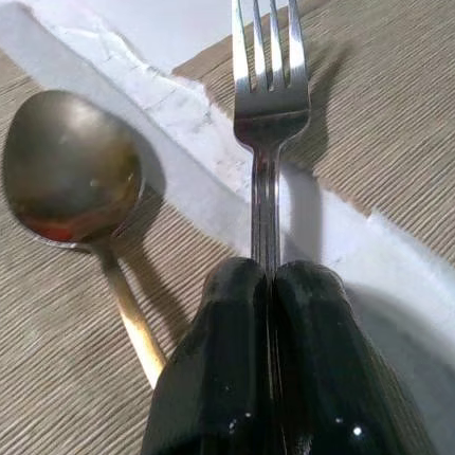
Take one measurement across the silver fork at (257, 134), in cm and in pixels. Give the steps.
Actual size: about 1.9 cm
Edge pixels: (235, 135), (295, 134)
Size in the image = sqrt((295 - 235)^2 + (135 - 134)^2) = 60 px
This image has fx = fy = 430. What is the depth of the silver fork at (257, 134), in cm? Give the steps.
Depth = focal length * actual size / size in the image = 430 * 1.9 / 60 = 13.6 cm
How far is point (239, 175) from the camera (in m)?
0.134
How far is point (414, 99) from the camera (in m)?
0.145
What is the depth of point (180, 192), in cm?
13.0
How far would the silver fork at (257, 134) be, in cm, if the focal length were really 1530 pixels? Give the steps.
Depth = focal length * actual size / size in the image = 1530 * 1.9 / 60 = 48.5 cm
